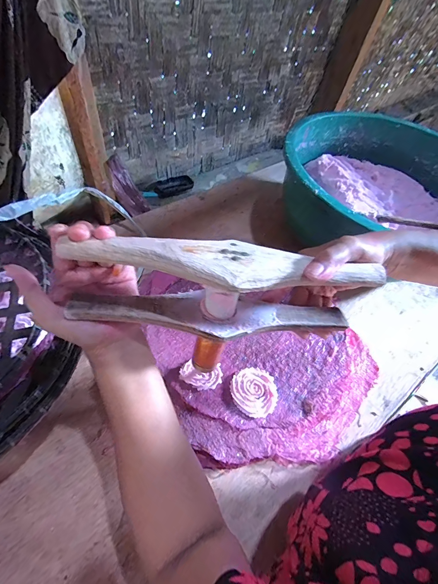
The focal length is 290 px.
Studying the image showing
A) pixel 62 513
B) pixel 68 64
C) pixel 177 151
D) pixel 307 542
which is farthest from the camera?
pixel 177 151

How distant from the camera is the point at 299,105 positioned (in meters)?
1.023

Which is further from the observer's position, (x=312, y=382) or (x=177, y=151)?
(x=177, y=151)

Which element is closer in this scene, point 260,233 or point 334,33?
point 260,233

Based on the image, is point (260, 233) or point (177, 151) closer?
point (260, 233)

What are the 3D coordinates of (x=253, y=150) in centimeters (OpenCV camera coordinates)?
(12.3, -50.9, 104.0)

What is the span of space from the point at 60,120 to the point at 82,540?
694mm

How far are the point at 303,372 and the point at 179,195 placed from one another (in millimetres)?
634

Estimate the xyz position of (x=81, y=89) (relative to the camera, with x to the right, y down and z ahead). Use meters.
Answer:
(-0.242, -0.354, 0.506)

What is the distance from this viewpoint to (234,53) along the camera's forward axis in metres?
0.742

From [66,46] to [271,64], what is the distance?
2.053 ft

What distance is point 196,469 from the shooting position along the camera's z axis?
0.982 feet

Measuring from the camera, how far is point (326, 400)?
45.9 centimetres

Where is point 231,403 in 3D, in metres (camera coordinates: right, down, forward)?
(0.020, 0.170, 0.440)

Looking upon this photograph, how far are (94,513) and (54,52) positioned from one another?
646 mm

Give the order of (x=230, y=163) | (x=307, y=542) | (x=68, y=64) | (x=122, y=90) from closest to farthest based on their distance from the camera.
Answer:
1. (x=307, y=542)
2. (x=68, y=64)
3. (x=122, y=90)
4. (x=230, y=163)

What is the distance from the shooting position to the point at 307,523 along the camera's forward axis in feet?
0.887

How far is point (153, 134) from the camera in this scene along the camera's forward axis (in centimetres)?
76.9

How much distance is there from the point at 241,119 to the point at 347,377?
825mm

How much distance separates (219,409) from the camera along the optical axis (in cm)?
43.1

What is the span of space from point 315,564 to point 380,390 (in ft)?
1.124

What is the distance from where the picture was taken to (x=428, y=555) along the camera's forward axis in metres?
0.187

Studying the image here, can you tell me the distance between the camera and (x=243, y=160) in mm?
1028
